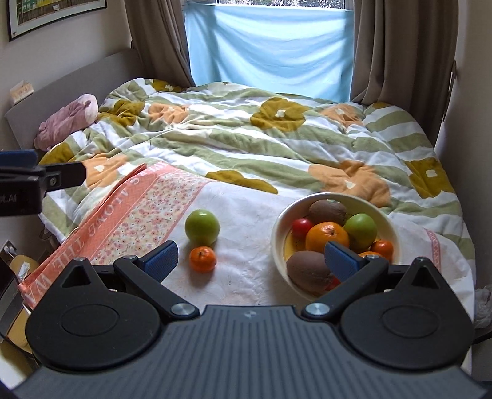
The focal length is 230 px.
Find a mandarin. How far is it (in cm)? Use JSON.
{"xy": [202, 259], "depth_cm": 29.5}
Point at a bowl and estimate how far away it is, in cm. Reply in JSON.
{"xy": [278, 229], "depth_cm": 32.4}
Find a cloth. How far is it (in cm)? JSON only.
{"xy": [246, 199], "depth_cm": 41.6}
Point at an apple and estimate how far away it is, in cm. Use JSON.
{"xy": [202, 226], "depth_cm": 32.3}
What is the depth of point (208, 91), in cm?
132.2
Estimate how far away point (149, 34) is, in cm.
123.5
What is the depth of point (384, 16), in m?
0.714
